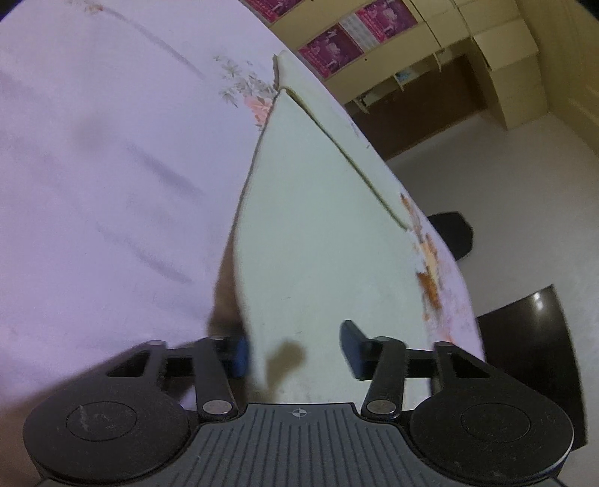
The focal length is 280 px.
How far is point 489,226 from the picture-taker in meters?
2.379

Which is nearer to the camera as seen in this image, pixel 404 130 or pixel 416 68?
pixel 416 68

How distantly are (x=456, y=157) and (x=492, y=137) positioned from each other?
24.06 inches

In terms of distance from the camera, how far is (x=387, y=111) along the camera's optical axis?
3083mm

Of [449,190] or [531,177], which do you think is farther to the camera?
[449,190]

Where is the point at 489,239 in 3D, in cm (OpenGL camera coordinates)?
(191.1, 18.1, -232.3)

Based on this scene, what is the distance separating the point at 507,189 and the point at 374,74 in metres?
1.867

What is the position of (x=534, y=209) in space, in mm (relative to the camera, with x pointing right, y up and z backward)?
(2382, 489, -2028)

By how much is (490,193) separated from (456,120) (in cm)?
131.0

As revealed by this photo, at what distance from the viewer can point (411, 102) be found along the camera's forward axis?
9.641 feet

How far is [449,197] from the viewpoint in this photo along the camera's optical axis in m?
2.864

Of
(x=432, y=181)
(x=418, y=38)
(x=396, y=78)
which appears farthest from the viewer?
(x=432, y=181)

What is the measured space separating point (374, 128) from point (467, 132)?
132.6 cm

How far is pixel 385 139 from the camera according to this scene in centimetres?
344.1

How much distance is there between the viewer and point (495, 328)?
171.9cm

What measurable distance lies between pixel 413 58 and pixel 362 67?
555 millimetres

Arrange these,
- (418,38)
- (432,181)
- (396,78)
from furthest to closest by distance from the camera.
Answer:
(432,181)
(396,78)
(418,38)

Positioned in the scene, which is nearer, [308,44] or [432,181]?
[308,44]

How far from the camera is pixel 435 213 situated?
9.643ft

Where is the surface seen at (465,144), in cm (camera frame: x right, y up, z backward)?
(217.1, 148.7, -295.5)

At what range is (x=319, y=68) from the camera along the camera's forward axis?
2.303m

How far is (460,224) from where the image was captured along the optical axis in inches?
97.63

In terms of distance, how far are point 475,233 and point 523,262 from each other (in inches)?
25.28
